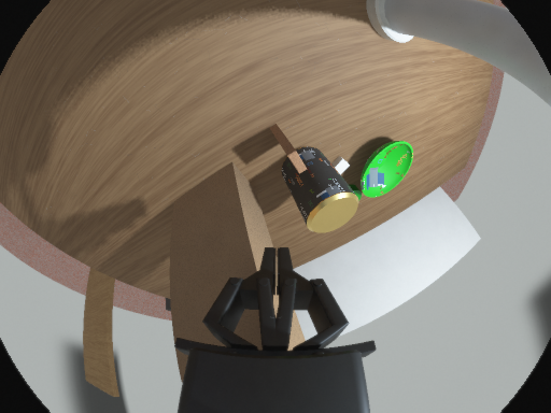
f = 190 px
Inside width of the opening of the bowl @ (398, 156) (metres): 0.127 m
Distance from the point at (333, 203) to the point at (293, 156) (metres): 0.069 m
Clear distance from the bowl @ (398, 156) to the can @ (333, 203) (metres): 0.064 m
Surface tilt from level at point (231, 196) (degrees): 90°
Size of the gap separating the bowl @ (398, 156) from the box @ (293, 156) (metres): 0.139 m
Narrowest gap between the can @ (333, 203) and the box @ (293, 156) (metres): 0.021 m
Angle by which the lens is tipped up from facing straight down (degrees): 50°
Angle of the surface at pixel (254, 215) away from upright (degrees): 0°
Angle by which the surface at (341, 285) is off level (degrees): 90°
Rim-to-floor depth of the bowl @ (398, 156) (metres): 0.036 m
